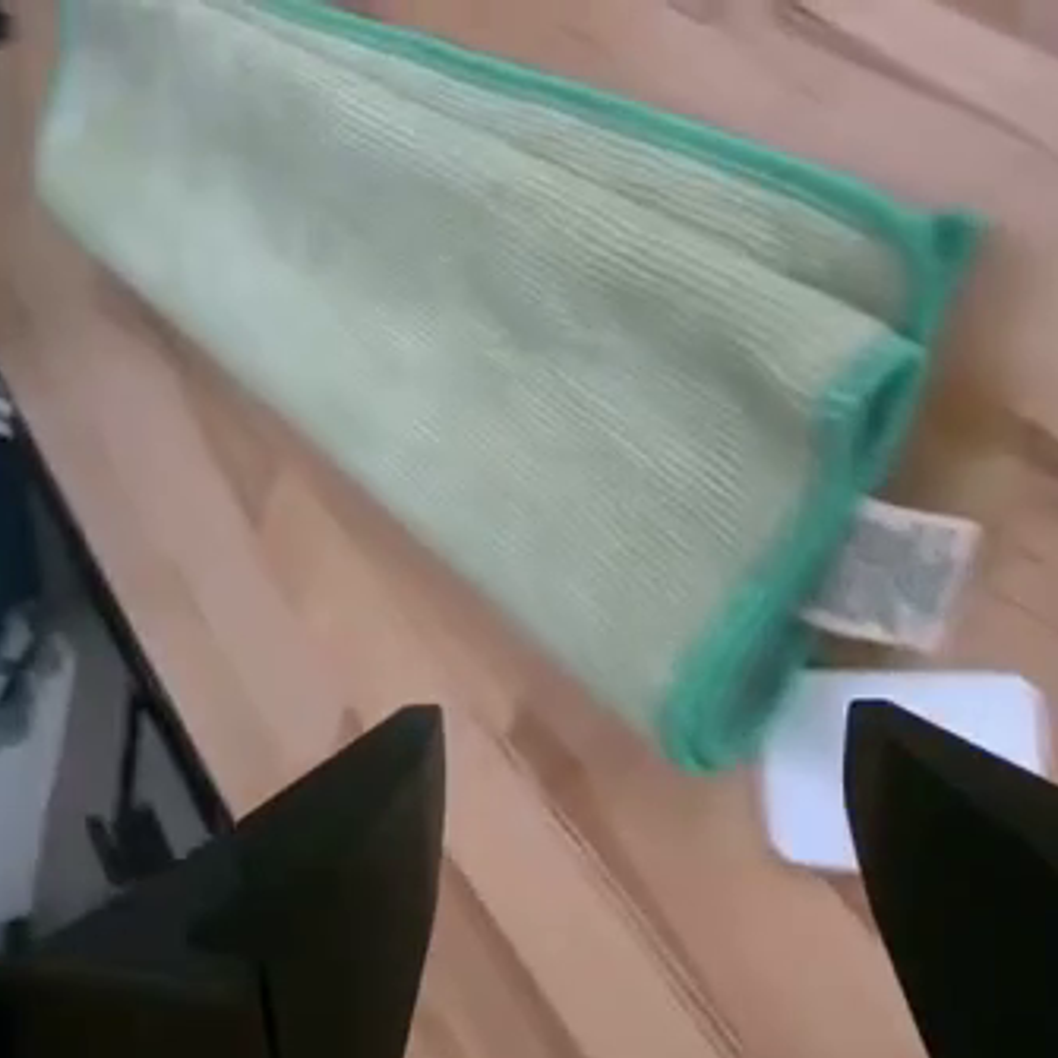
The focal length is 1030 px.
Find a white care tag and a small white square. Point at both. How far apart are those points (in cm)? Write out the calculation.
White care tag: pixel (892, 582), depth ≈ 17.8 cm
Small white square: pixel (810, 778), depth ≈ 19.2 cm
Offset in the image plane ≈ 3.8 cm
Depth offset = 19.2 - 17.8 = 1.4 cm
Straight-line distance = √(offset in the image plane² + depth offset²) = √(3.8² + 1.4²) = 4.0 cm
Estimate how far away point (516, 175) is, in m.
0.20
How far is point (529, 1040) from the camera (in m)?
0.26
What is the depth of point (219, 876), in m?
0.07
